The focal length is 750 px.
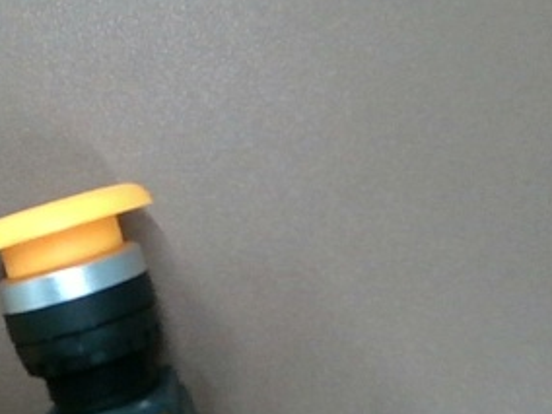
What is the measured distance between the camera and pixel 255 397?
0.543 ft

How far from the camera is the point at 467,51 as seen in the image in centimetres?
17.2

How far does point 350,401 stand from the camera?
0.168 metres

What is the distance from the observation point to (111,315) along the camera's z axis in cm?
13.2

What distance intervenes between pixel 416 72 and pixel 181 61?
5.1 cm

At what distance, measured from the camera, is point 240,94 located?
0.542ft

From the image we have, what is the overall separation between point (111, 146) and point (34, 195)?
20 millimetres

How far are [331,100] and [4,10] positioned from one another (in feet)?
0.244

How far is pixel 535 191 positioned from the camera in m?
0.174

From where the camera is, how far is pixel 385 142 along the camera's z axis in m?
0.170

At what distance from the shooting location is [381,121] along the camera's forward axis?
0.169 meters

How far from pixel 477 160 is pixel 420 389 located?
5.1 centimetres

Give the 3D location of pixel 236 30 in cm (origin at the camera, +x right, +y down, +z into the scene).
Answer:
(-0.9, -3.9, 16.5)

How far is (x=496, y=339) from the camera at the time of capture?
173 mm

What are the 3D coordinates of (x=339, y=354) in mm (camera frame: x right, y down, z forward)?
(13, 32, 168)

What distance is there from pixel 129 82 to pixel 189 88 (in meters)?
0.013

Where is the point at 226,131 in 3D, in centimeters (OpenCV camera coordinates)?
(-1.1, -1.7, 16.5)

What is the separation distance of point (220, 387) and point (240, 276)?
0.081 ft
